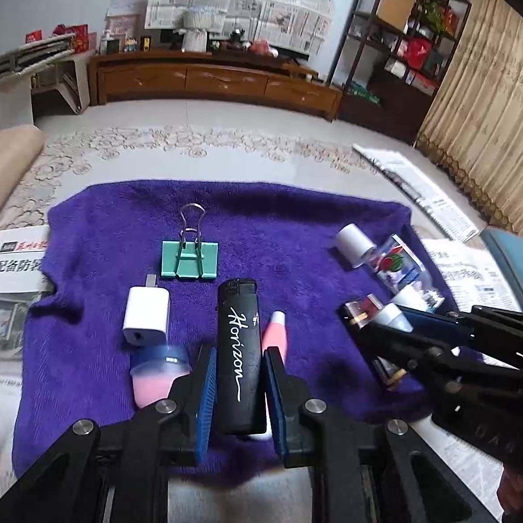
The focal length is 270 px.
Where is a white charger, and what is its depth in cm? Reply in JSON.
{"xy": [145, 326], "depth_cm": 14.7}
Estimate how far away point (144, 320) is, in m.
0.148
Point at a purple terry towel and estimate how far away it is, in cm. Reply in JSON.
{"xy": [273, 234], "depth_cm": 24.6}
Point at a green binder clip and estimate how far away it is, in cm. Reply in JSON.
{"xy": [185, 260], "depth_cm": 19.6}
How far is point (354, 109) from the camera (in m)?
1.801
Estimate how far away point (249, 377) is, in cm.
11.4
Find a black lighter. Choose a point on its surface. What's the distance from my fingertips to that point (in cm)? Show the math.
Where the fingertips would meet: at (238, 357), depth ~ 13.1 cm
Black lighter: at (239, 394), depth ~ 11.0 cm
Ahead = object depth - fingertip depth = 11.0 - 13.1 = -2.1 cm
Right of the fingertips ~ 0.0 cm
Down from the fingertips ~ 1.1 cm
Total distance = sqrt(ahead**2 + right**2 + down**2) = sqrt((-2.1)**2 + 0.0**2 + 1.1**2) = 2.4 cm
